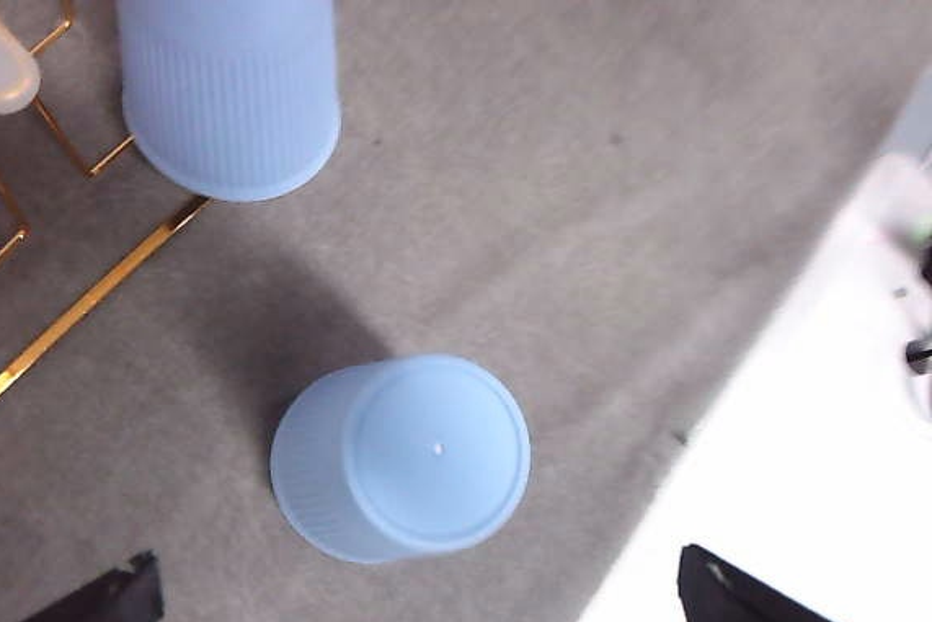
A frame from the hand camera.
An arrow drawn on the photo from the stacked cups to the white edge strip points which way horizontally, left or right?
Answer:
right
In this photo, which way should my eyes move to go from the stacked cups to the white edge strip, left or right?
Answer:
right
